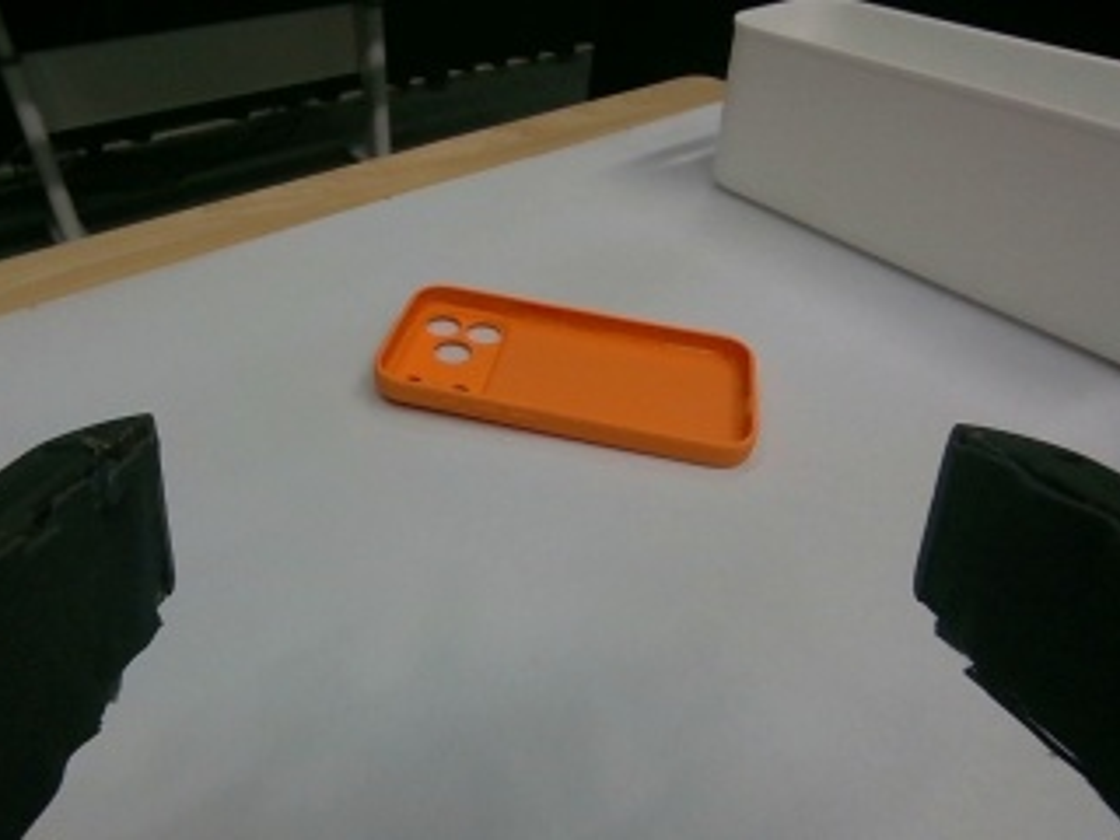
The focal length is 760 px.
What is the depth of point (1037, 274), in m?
0.342
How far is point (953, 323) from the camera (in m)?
0.359
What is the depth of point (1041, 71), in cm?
38.4
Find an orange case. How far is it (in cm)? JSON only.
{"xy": [579, 376], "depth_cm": 32.2}
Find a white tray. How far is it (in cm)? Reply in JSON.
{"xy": [995, 155], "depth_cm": 33.5}
